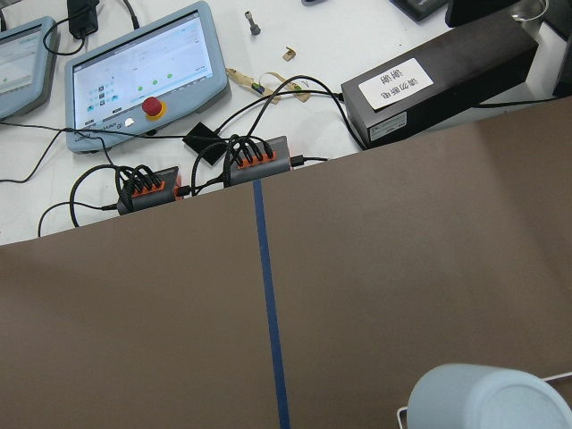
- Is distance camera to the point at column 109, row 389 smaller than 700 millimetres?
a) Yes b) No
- a
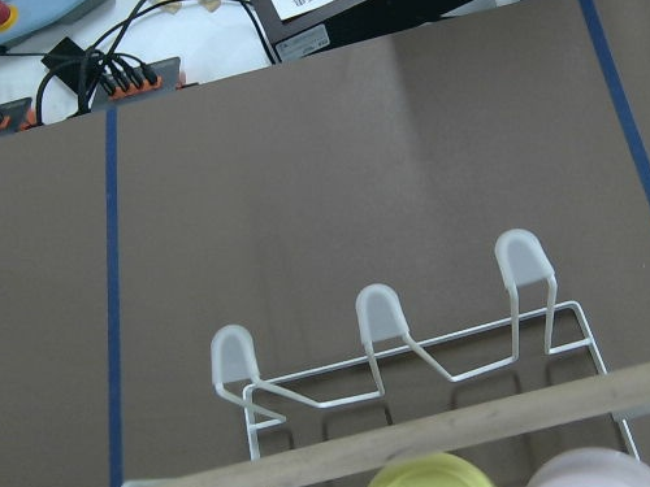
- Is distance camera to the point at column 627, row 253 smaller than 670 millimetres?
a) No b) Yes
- b
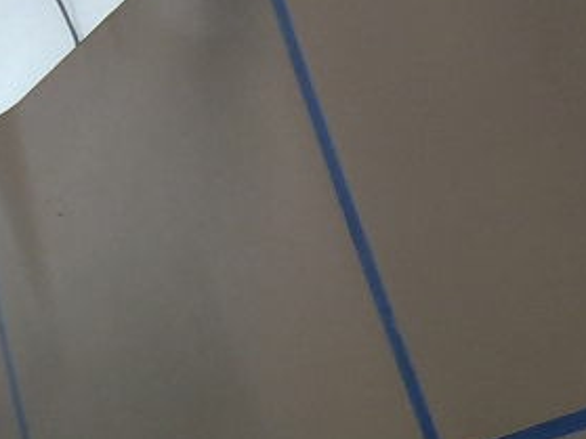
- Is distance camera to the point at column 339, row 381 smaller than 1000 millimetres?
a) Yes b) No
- a
